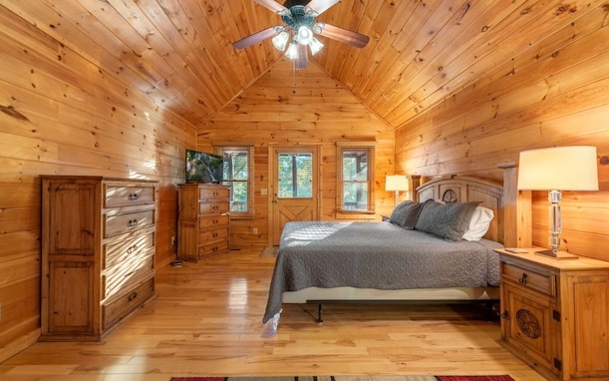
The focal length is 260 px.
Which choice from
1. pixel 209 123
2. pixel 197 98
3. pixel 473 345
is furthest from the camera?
pixel 209 123

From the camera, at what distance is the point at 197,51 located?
331cm

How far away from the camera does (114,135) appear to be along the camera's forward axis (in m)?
2.97

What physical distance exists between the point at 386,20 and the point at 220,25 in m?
1.93

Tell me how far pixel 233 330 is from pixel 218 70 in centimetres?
359

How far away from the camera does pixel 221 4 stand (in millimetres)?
2904

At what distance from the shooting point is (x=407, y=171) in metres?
4.82

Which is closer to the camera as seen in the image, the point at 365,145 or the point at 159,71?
the point at 159,71

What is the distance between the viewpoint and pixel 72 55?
2.33m

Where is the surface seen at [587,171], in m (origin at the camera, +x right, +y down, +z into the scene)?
(1.65, -0.11, 1.54)

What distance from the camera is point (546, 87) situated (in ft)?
6.96

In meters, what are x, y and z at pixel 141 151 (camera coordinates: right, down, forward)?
(-2.17, -0.52, 3.49)

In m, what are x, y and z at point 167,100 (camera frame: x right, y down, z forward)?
(-2.03, -1.34, 3.92)

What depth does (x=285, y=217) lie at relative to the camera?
209 inches

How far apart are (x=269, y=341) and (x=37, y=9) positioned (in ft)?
9.74

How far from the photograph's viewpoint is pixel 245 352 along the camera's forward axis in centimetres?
189

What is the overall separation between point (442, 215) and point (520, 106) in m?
1.21

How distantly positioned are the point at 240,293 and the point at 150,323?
901 mm

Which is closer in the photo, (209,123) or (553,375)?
(553,375)

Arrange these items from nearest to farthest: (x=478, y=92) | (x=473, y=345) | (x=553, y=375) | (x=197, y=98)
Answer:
1. (x=553, y=375)
2. (x=473, y=345)
3. (x=478, y=92)
4. (x=197, y=98)

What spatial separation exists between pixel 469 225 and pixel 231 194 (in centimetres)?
416

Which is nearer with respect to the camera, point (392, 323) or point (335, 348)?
point (335, 348)

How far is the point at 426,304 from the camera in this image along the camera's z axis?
249cm
